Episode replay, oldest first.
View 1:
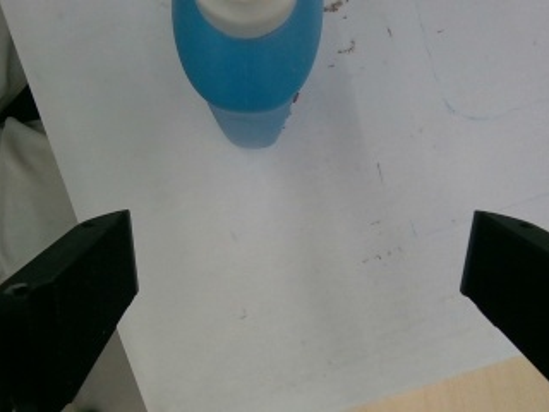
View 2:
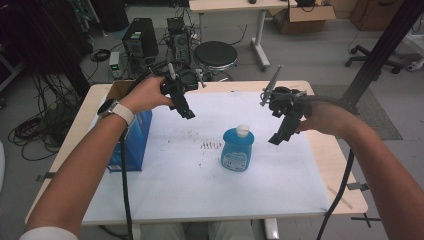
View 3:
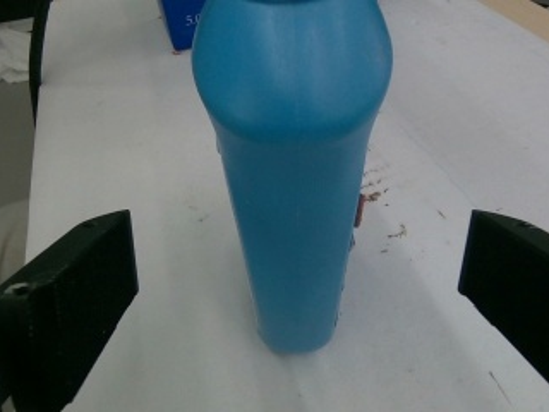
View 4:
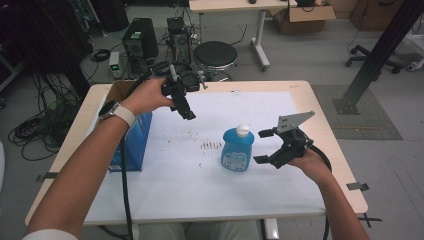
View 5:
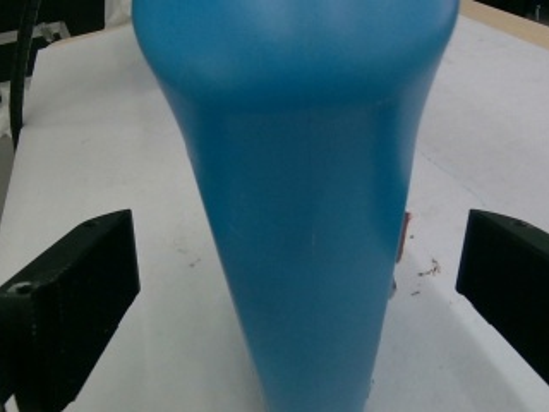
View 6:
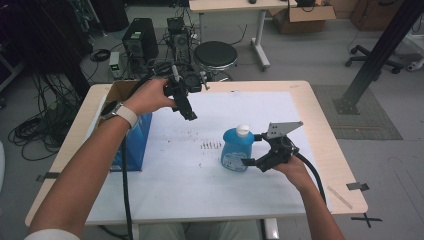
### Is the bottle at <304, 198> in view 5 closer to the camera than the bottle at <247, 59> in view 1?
Yes.

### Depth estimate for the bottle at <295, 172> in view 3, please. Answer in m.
0.092

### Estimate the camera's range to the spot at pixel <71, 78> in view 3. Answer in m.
0.385

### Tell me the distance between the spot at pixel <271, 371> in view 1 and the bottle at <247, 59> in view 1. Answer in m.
0.256

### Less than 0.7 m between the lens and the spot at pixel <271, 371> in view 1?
Yes.

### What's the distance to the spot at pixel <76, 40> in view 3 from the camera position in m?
0.435

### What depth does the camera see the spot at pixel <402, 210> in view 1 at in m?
0.296

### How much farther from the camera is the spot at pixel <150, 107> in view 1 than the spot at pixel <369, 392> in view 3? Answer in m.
0.094

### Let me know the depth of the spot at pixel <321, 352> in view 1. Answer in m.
0.301

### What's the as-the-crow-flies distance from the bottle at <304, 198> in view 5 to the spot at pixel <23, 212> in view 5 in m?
0.280

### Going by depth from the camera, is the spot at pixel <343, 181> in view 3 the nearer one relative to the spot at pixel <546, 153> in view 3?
Yes.

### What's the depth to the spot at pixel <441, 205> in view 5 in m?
0.235

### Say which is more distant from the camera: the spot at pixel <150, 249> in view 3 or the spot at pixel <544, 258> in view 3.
spot at pixel <150, 249> in view 3

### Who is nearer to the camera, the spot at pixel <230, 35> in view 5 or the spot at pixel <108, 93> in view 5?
spot at pixel <230, 35> in view 5

